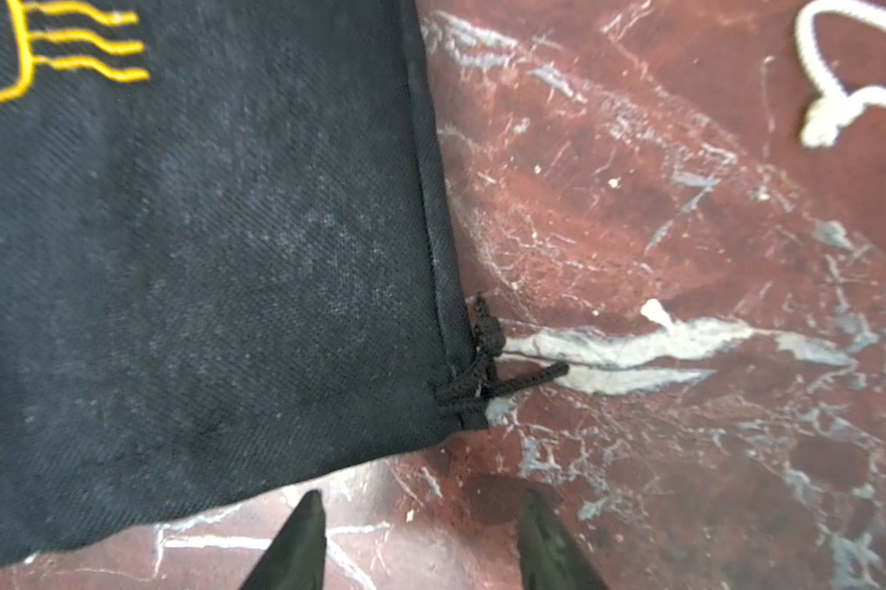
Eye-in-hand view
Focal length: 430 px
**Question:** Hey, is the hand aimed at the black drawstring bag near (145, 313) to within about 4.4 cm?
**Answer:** no

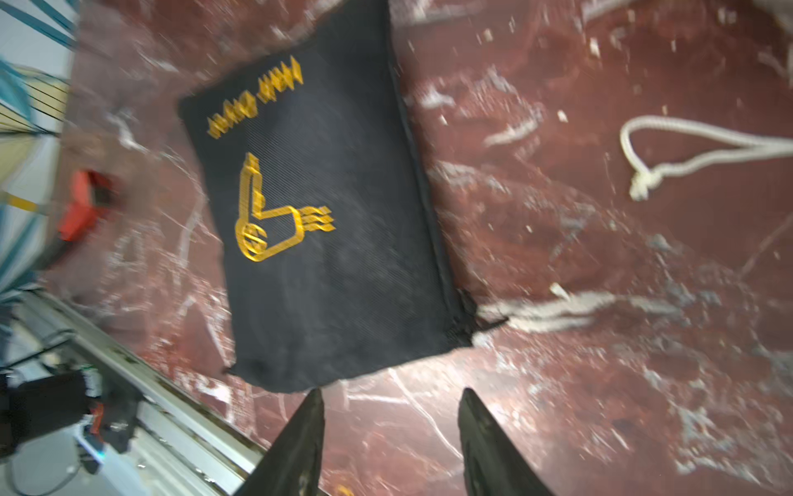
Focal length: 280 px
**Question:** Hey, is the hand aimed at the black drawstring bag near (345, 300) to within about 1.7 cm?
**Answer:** no

